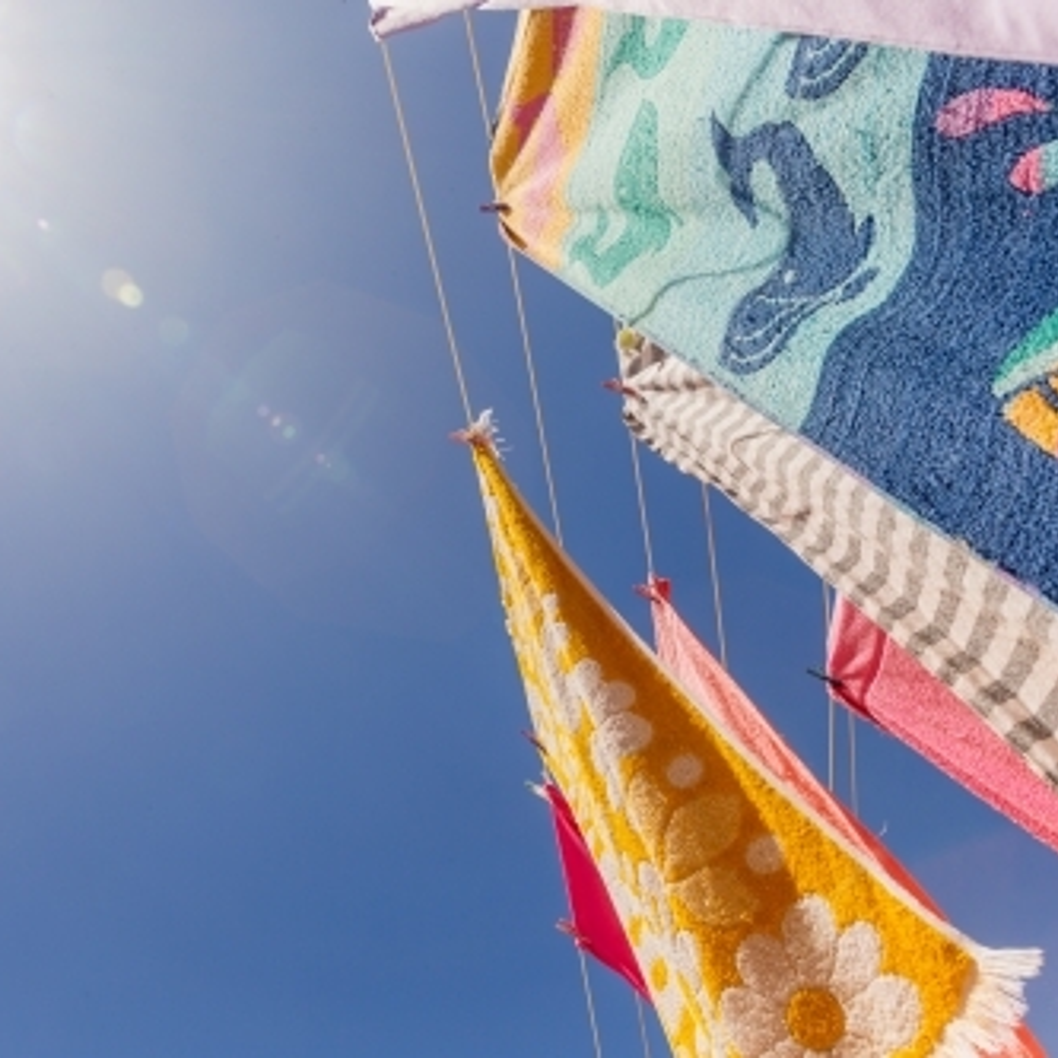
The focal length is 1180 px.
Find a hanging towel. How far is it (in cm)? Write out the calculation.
Pixel: (589, 897)
Edge pixels: (544, 786), (646, 996)
Span in the image = sqrt((646 - 544)^2 + (996 - 786)^2) = 233 px
Real span ≈ 50.0 cm
Distance = focal length * real span / span in the image = 1180 * 50.0 / 233 = 253.2 cm
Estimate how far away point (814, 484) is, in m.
1.50
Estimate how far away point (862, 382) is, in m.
1.17
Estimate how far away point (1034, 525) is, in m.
1.00
